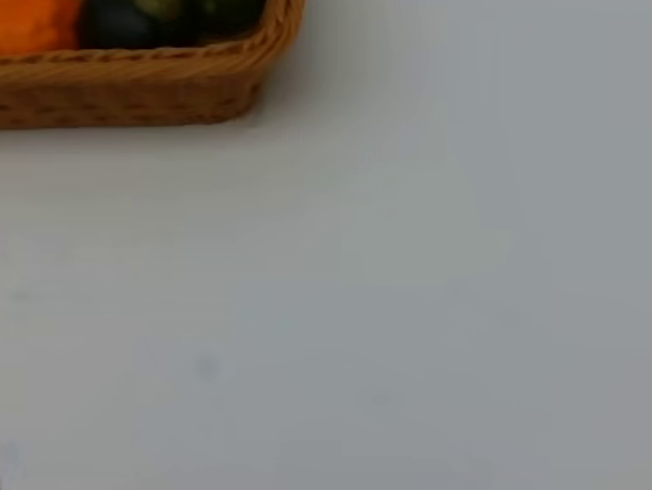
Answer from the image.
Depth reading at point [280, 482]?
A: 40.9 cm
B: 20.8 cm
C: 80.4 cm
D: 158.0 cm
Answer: A
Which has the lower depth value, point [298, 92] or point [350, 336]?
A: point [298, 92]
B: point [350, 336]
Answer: B
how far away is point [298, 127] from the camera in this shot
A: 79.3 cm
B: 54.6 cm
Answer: B
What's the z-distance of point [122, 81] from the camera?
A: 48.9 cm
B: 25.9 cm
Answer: A
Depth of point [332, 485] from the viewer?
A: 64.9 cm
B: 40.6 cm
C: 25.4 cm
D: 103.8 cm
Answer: B
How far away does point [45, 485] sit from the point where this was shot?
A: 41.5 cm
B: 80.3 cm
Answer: A
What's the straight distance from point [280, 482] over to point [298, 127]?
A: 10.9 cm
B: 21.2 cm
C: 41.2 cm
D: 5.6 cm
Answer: B
